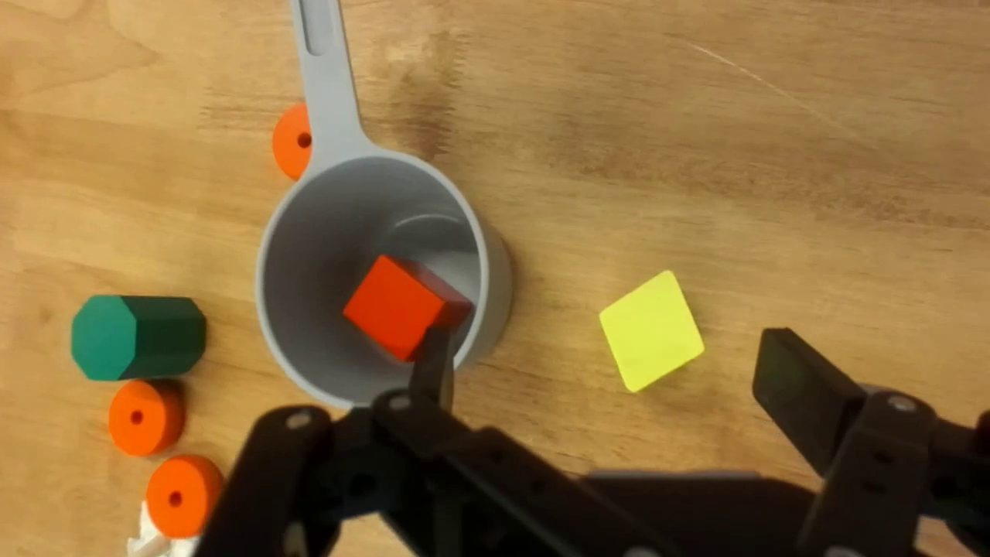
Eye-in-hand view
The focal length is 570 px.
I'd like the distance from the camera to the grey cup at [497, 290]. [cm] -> 19.4 cm
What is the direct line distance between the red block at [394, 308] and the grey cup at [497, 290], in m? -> 0.042 m
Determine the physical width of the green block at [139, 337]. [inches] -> 1.4 in
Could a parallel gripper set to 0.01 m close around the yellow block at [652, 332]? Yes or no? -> No
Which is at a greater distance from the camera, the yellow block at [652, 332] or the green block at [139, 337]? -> The green block
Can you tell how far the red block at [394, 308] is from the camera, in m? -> 0.210 m
